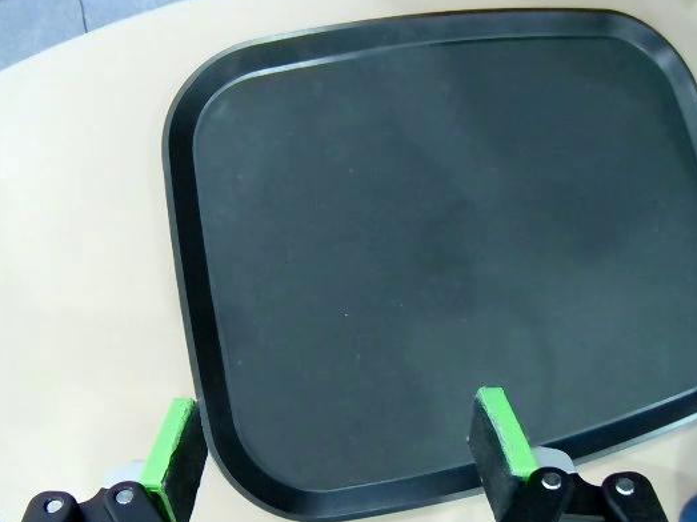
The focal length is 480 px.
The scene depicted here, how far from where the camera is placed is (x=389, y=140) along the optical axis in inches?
10.25

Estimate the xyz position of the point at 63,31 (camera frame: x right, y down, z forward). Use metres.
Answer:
(-0.906, -0.744, 1.231)

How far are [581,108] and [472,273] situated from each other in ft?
0.420

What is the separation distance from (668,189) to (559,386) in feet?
0.475

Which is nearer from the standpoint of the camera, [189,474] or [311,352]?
[189,474]

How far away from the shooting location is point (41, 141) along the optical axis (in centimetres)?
26.8

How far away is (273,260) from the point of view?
252 millimetres

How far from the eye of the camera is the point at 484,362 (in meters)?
0.245

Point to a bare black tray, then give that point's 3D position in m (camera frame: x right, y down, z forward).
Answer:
(445, 209), at (0.052, -0.028, 0.255)

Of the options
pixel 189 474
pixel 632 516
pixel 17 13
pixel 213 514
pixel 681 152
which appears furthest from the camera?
pixel 17 13

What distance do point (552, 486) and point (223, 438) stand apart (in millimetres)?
183

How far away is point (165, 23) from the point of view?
278 mm

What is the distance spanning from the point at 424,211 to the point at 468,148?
0.045 m

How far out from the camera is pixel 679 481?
0.238 meters

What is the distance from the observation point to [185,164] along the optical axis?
0.837 feet

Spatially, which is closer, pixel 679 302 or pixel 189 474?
pixel 189 474

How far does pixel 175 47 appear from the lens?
0.275 meters

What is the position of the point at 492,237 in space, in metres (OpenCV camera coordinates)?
(0.078, -0.013, 0.253)
